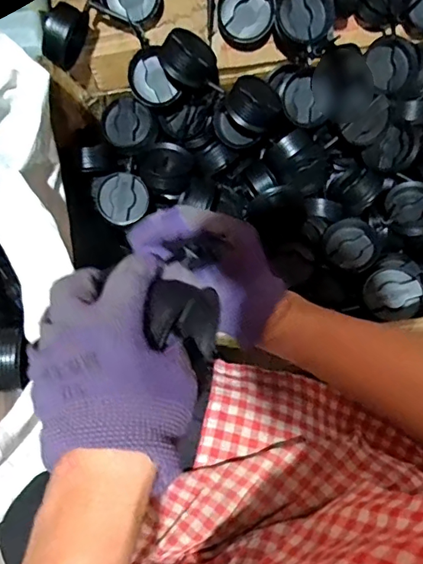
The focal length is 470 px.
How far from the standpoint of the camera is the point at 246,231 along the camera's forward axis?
0.342 meters

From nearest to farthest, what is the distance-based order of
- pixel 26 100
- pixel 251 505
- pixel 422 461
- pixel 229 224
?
1. pixel 229 224
2. pixel 251 505
3. pixel 422 461
4. pixel 26 100

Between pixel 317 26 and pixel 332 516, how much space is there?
22.84 inches

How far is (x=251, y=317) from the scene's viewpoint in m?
0.331

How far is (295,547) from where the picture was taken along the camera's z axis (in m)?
0.308

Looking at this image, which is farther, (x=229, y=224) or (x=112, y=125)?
(x=112, y=125)

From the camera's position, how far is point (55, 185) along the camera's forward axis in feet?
1.754

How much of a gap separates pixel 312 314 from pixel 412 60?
1.566 feet

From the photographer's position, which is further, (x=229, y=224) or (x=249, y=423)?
(x=249, y=423)

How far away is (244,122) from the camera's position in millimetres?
608

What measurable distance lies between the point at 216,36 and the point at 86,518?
0.611 m

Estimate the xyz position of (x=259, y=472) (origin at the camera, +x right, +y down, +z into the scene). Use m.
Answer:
(0.039, 0.154, 0.378)

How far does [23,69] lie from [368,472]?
503 millimetres

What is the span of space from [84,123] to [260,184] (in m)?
0.261

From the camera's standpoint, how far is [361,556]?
239mm

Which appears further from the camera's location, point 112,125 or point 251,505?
point 112,125

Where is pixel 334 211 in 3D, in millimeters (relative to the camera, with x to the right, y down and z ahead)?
(177, -102, 669)

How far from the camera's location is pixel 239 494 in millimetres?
380

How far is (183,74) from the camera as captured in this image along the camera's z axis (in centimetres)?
58.0

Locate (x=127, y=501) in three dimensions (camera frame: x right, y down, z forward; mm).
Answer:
(-40, 105, 226)

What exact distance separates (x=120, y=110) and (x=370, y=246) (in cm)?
38.5

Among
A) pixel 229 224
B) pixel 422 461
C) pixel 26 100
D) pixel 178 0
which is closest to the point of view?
pixel 229 224

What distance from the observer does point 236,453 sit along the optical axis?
1.266 ft
